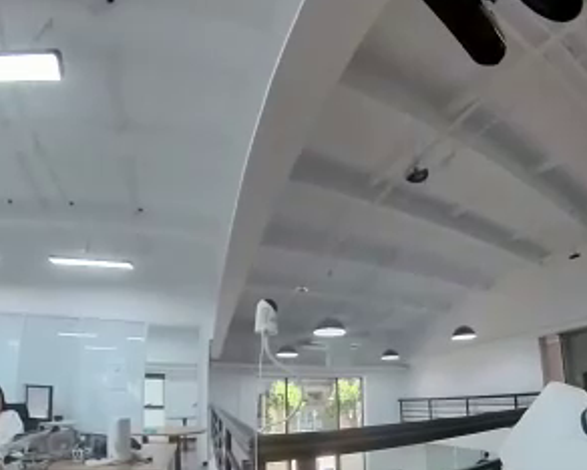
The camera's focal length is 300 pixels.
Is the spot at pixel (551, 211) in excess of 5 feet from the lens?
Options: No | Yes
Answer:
Yes
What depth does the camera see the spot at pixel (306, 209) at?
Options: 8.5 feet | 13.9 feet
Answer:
13.9 feet
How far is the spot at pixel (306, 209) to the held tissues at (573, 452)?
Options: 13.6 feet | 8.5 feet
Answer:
13.6 feet
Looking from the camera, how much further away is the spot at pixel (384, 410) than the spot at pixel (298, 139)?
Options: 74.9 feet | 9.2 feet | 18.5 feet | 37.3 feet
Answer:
9.2 feet
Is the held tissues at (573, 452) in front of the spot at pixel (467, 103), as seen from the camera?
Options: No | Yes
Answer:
Yes
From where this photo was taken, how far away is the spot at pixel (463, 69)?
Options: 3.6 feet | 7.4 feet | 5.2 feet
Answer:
7.4 feet
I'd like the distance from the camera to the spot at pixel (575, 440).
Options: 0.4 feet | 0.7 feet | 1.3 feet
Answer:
0.4 feet
